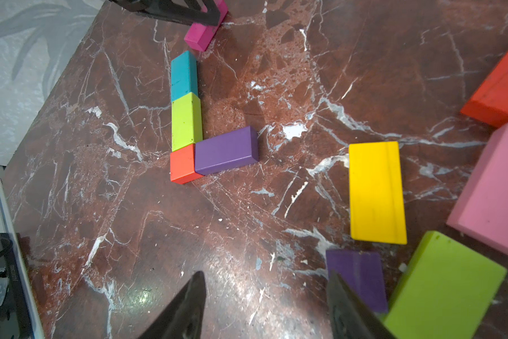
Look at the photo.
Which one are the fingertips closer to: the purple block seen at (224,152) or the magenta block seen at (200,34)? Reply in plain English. The purple block is closer.
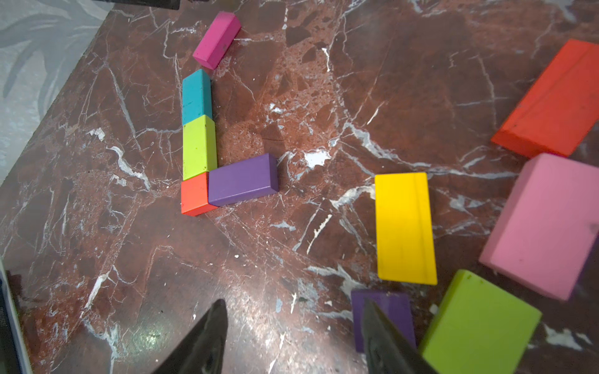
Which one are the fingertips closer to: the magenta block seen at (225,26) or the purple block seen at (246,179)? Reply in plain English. The purple block is closer.
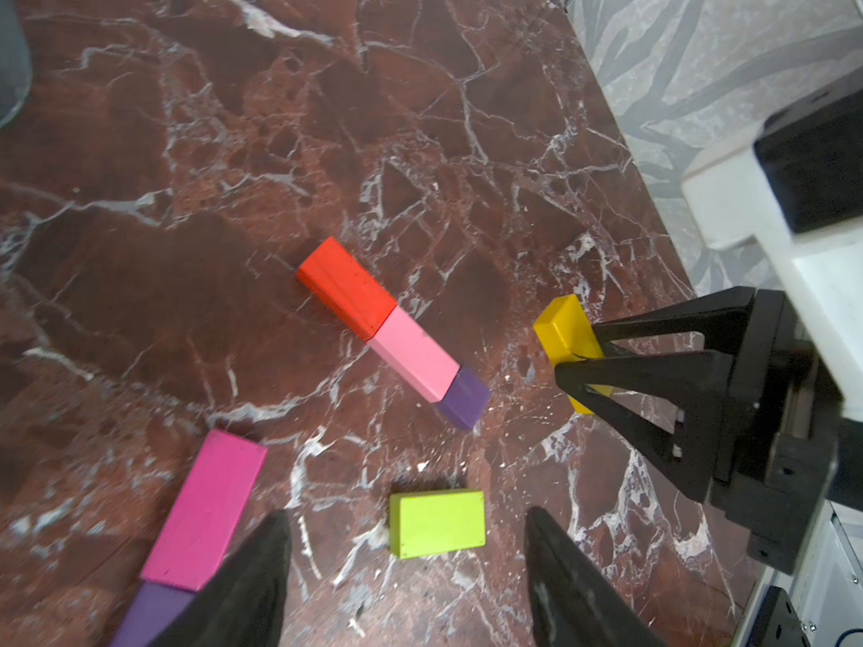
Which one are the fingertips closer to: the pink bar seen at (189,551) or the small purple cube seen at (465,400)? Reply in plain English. The pink bar is closer.
